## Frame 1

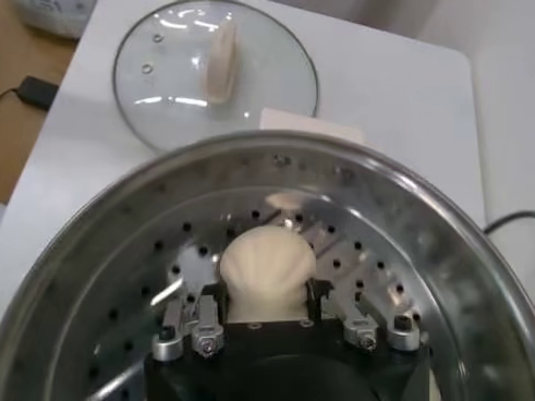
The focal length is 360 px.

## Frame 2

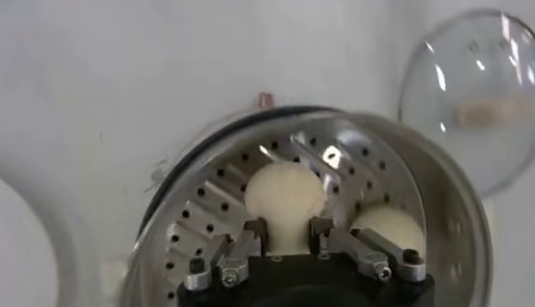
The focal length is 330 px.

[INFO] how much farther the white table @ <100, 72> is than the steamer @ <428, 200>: 7 cm
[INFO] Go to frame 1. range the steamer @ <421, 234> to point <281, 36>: 41 cm
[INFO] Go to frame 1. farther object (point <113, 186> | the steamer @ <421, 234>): The steamer @ <421, 234>
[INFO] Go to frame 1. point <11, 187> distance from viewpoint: 111 cm
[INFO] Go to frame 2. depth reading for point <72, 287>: 42 cm
